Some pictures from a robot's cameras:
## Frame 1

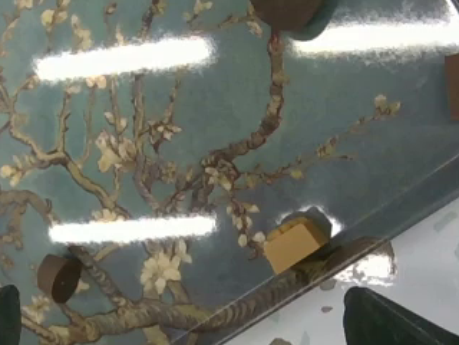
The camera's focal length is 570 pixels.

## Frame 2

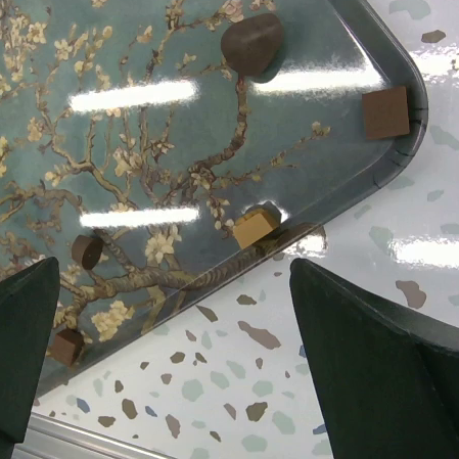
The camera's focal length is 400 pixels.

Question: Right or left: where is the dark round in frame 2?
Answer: left

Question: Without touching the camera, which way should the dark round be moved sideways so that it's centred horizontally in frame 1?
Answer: right

